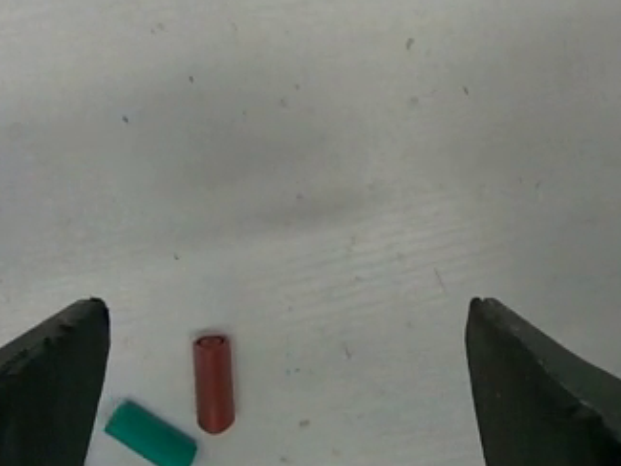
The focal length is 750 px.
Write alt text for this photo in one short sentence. A red cylinder and a teal one lie on a pale, speckled surface near a dark gripper.
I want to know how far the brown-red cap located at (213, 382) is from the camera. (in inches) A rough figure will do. 10
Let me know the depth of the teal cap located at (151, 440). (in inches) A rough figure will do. 10
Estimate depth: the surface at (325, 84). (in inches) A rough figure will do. 9
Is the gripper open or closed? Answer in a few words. The gripper is open.
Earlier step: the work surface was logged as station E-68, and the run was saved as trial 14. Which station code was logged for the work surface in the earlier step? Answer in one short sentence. The work surface was logged as station E-68.
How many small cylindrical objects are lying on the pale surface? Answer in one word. Two
